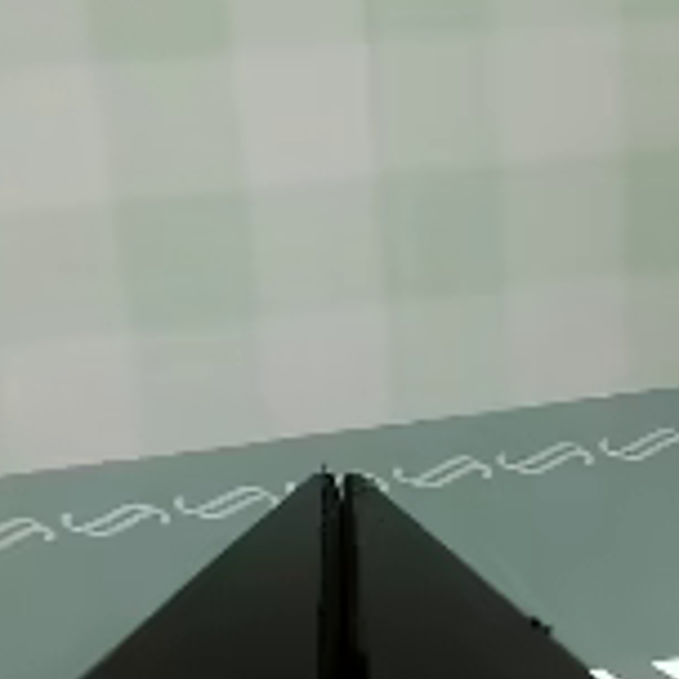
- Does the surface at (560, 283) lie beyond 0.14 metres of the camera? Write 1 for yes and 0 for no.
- 1
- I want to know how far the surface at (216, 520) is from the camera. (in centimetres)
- ~33.7 centimetres
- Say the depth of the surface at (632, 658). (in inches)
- ~14.5 inches
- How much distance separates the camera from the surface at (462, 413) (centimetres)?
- ~34.3 centimetres
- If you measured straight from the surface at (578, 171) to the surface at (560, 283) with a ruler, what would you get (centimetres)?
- ~3.5 centimetres
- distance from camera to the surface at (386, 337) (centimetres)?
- ~33.4 centimetres
